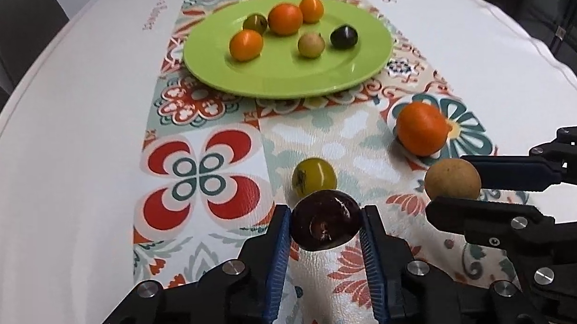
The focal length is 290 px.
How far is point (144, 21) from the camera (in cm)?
35.9
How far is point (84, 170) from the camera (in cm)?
18.1
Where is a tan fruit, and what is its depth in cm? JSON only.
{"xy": [452, 179], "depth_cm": 12.9}
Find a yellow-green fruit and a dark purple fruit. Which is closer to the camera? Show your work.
Yellow-green fruit: pixel (313, 176), depth ≈ 16.7 cm
Dark purple fruit: pixel (325, 219), depth ≈ 11.0 cm
Comparison: 11.0 < 16.7
Answer: dark purple fruit
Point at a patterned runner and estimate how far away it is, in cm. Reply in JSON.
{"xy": [201, 168], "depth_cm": 19.3}
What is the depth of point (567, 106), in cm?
28.4
